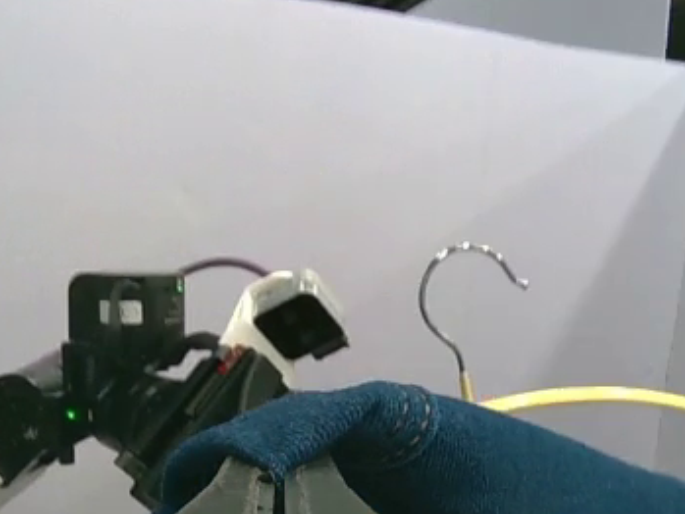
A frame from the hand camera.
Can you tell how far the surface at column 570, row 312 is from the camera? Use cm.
100.4 cm
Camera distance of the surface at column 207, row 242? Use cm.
87.0 cm
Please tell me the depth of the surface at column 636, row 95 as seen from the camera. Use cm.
101.5 cm
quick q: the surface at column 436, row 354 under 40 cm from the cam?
no
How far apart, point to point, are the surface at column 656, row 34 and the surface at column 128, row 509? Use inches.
36.2 in
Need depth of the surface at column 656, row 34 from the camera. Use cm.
109.6 cm
